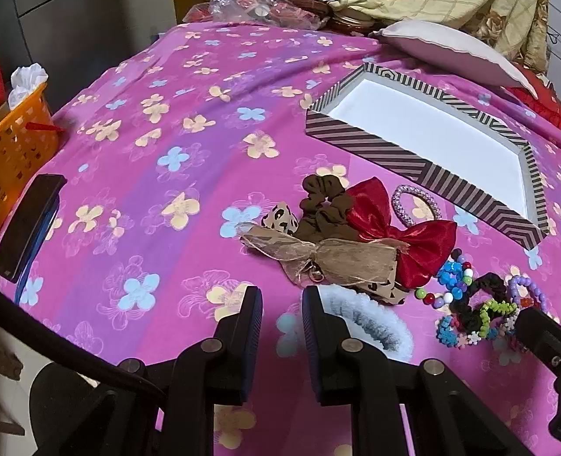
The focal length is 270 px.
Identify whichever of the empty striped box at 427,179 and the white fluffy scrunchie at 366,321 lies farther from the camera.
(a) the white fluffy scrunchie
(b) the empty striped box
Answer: (b) the empty striped box
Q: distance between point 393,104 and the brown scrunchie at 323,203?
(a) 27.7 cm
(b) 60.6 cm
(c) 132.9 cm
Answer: (a) 27.7 cm
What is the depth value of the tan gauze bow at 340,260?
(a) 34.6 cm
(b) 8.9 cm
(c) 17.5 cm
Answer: (c) 17.5 cm
